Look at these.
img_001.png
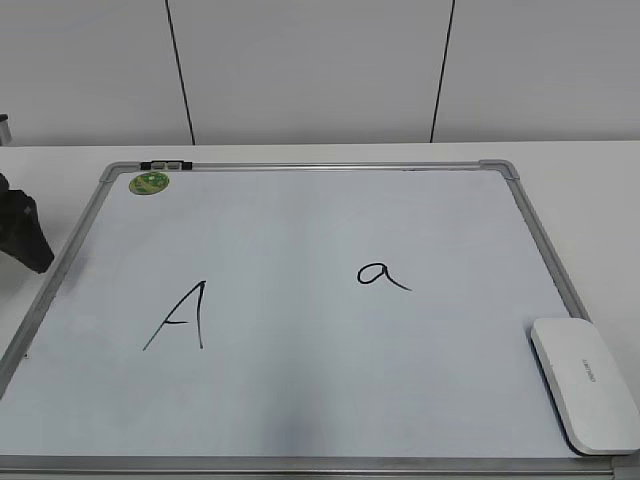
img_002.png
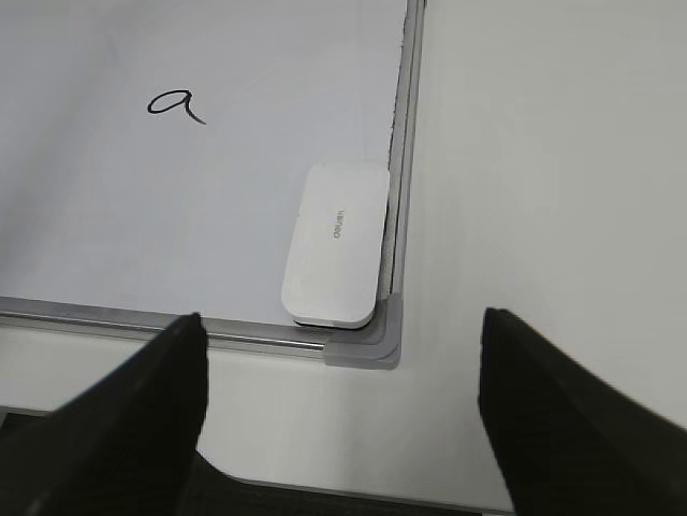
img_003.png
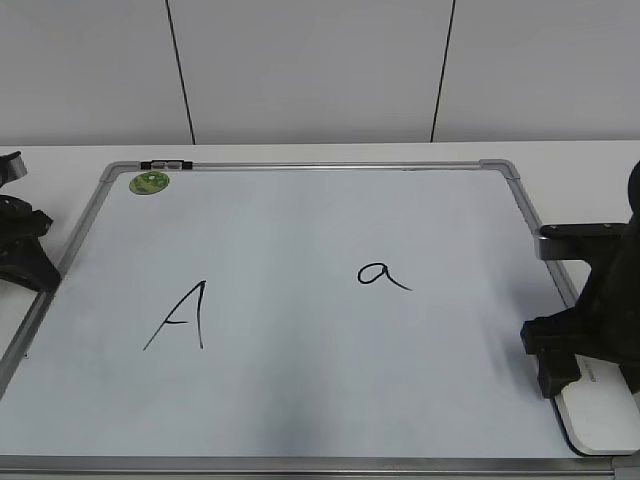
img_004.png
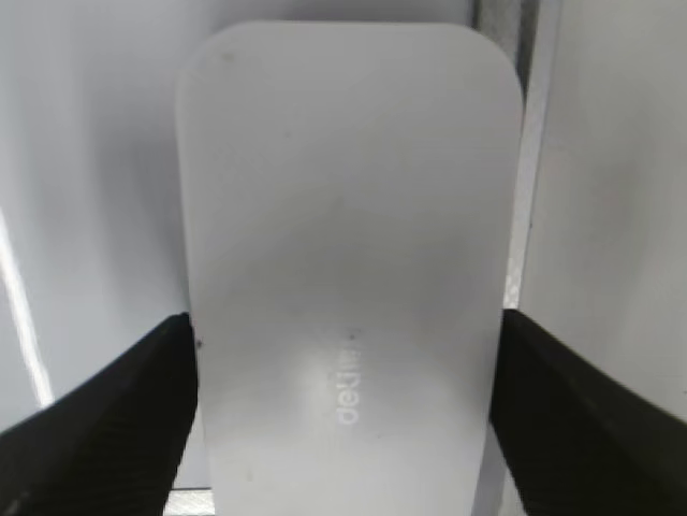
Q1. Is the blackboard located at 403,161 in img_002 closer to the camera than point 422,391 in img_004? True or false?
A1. false

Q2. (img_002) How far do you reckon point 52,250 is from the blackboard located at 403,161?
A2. ~0.284 m

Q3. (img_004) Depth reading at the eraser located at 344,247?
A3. ~0.102 m

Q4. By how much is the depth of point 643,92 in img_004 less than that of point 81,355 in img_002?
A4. 0.221 m

